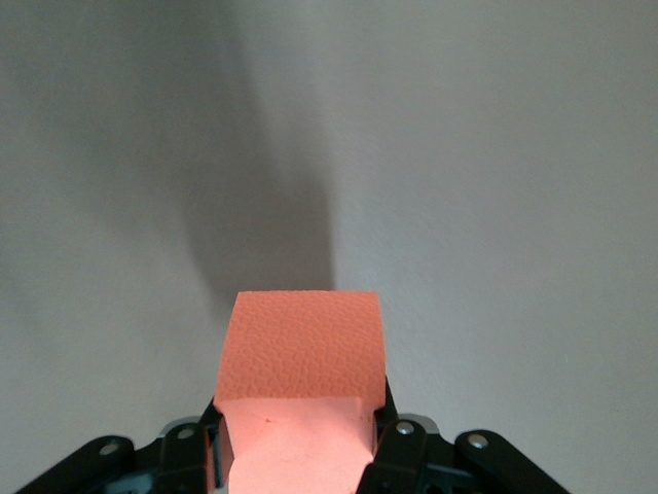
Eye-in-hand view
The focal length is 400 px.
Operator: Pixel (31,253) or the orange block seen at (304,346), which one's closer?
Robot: the orange block seen at (304,346)
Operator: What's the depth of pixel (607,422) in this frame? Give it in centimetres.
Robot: about 29.6cm
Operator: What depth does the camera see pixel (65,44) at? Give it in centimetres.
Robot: about 19.9cm
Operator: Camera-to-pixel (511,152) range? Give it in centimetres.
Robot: about 23.7cm
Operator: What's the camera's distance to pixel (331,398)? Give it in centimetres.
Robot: about 12.4cm
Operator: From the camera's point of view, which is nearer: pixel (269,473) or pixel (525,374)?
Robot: pixel (269,473)
